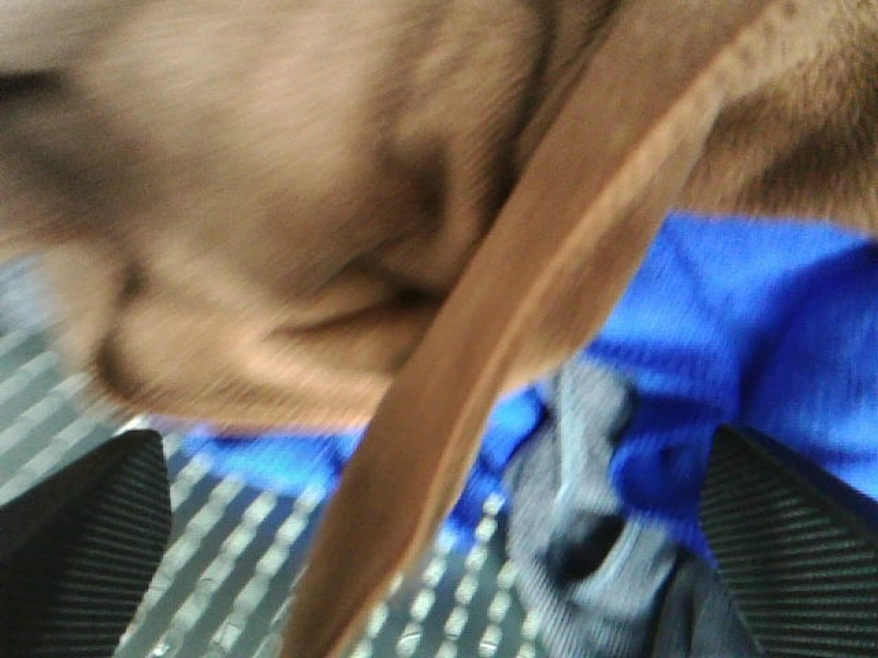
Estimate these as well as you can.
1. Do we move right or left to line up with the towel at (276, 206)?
Left
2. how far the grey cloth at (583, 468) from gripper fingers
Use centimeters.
6.4 cm
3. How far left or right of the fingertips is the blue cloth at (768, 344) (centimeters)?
Right 6.9 cm
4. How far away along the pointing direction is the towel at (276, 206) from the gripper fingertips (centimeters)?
4.7 cm
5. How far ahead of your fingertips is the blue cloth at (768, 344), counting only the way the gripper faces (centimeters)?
2.5 cm
